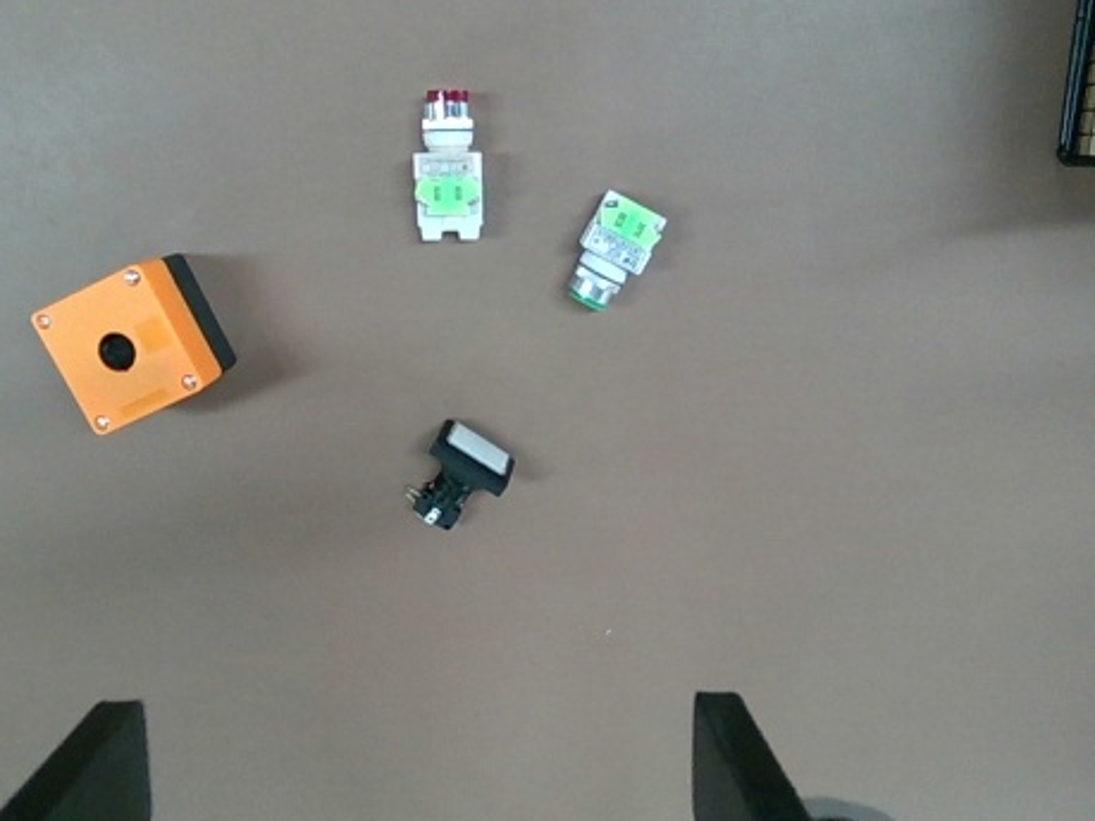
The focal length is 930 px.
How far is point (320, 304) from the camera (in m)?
0.561
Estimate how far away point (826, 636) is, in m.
0.598
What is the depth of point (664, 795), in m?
0.632
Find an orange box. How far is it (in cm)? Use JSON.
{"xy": [134, 344], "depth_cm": 50.6}
